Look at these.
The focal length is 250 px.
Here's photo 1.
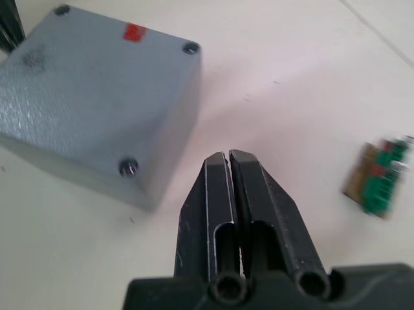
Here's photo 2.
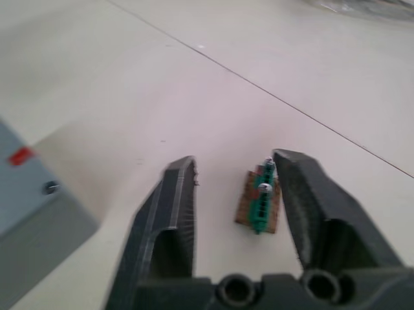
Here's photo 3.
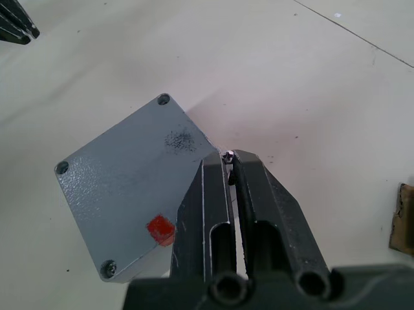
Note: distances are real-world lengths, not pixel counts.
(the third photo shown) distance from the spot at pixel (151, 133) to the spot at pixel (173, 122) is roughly 13 millimeters
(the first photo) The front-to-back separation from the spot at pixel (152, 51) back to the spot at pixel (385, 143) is 48 millimeters.
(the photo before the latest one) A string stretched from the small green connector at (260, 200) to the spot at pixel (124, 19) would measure 268 millimeters.
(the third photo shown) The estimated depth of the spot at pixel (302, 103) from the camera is 193 millimeters.
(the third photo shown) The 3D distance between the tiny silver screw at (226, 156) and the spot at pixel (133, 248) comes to 57 millimeters.
